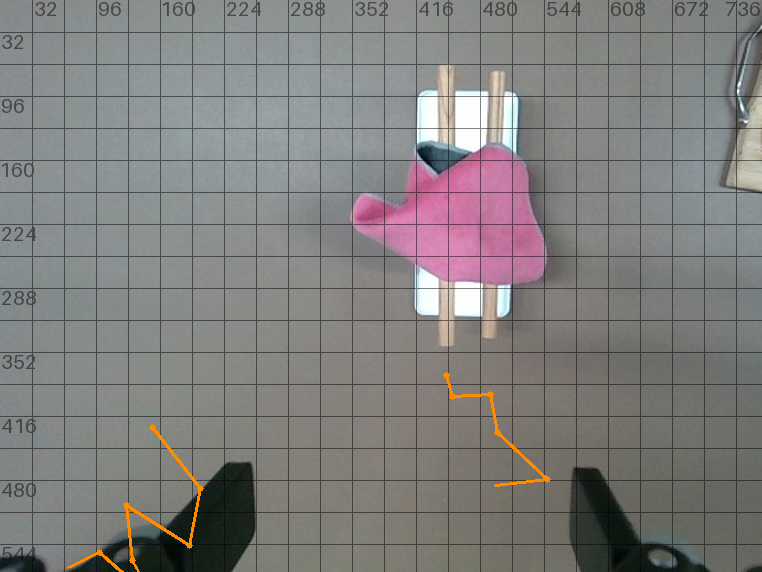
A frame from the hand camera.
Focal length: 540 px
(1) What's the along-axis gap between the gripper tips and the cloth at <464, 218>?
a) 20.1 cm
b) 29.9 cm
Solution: b)
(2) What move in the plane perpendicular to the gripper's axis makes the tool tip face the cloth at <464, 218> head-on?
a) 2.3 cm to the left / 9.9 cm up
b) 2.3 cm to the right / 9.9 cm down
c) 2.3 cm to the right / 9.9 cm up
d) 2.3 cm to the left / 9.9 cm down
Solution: c)
